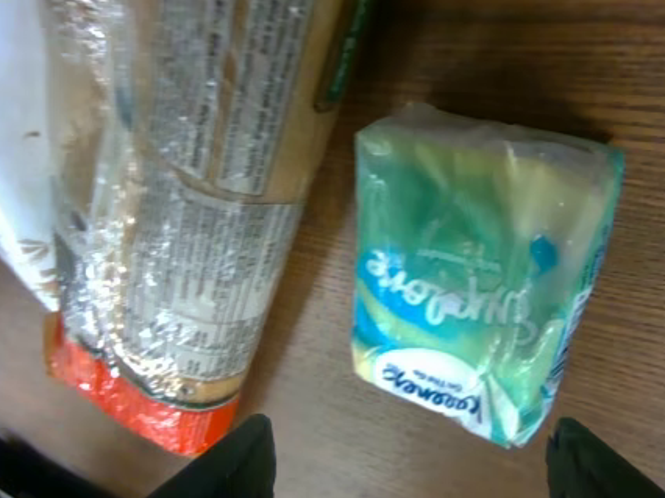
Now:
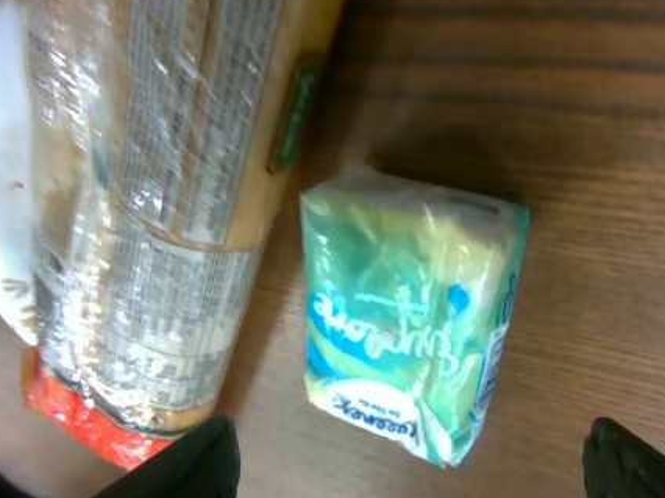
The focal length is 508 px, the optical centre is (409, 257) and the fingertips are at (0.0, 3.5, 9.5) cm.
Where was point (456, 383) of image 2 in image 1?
[531, 353]
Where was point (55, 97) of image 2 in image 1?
[72, 21]
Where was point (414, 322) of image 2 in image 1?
[486, 282]
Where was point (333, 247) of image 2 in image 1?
[394, 194]
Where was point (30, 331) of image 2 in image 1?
[51, 296]
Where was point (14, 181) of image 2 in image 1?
[30, 130]
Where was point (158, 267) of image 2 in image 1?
[189, 221]
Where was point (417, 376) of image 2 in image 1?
[486, 346]
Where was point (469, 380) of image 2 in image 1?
[545, 350]
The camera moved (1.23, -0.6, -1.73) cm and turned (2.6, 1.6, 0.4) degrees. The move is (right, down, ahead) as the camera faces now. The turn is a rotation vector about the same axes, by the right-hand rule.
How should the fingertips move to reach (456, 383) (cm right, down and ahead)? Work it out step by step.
In image 1: (531, 353)
Lens distortion: small
Without the rotation = (531, 353) rotated by (-2.6, -1.6, -0.4) degrees = (518, 376)
Disparity in x = 518 - 456 = 62 px
Pixels from centre = 518 - 409 = 109 px
Depth = (focal length * move right - pixels from centre * move ahead) / disparity = (508 * 1.23 - 109 * (-1.73)) / 62 = (624.84 - (-188.57)) / 62 = 813.41 / 62 = 13.1 cm
Right of the camera = (x - centre x) * depth / focal length = (456 - 409) * 13.1 / 508 = 1.2 cm
Down from the camera = (y - centre y) * depth / focal length = (383 - 257) * 13.1 / 508 = 3.2 cm
Offset = (right, down, depth) - fingertips = (1.2, 3.2, 13.1) - (0.0, 3.5, 9.5) = (1.2, -0.3, 3.6) cm
Between the fingers? no
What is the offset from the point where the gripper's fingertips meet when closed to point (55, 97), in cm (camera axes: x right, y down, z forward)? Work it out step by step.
In image 1: (72, 21)
Lens distortion: small
Without the rotation = (72, 21) rotated by (-2.6, -1.6, -0.4) degrees = (57, 47)
Disparity in y = 47 - 97 = -50 px
Pixels from centre = 47 - 257 = -210 px
Depth = (focal length * move down - pixels from centre * move ahead) / disparity = (508 * (-0.6) - (-210) * (-1.73)) / (-50) = (-304.8 - 363.3) / (-50) = -668.1 / (-50) = 13.4 cm
Right of the camera ~ -9.5 cm
Down from the camera ~ -4.3 cm
Offset = (right, down, depth) - fingertips = (-9.5, -4.3, 13.4) - (0.0, 3.5, 9.5) = (-9.5, -7.8, 3.9) cm
Between the fingers? no
